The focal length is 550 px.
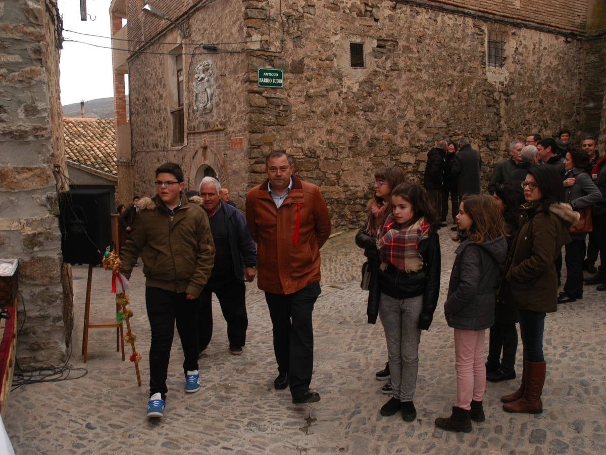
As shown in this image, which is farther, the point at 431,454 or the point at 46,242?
the point at 46,242

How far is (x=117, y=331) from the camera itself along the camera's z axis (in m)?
5.26

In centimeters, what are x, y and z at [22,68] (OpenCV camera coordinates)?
(-223, -126, 445)

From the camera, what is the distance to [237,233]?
505cm

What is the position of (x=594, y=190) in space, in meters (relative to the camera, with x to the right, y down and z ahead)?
(3.05, -0.39, 5.72)

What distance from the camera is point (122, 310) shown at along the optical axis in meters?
4.51

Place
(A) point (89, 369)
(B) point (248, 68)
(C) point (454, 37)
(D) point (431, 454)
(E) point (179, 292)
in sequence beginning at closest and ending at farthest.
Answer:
(D) point (431, 454), (E) point (179, 292), (A) point (89, 369), (B) point (248, 68), (C) point (454, 37)

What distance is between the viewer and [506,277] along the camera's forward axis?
3708 millimetres

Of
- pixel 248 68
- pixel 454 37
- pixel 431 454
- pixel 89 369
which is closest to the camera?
pixel 431 454

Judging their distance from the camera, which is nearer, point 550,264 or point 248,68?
point 550,264

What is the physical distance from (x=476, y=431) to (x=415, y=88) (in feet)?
30.6

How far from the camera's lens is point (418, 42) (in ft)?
38.1

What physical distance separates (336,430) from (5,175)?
324 cm

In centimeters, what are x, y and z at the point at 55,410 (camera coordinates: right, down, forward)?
(-175, 130, 396)

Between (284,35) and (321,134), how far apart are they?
1940 mm

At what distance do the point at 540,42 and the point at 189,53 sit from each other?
8441 millimetres

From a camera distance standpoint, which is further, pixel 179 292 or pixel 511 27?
pixel 511 27

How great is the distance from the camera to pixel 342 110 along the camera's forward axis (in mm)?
10936

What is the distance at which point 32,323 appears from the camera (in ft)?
15.2

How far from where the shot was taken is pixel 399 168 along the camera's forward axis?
4.08 metres

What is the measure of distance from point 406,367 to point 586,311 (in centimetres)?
272

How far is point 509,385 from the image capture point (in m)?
4.03

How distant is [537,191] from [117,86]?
17.9 meters
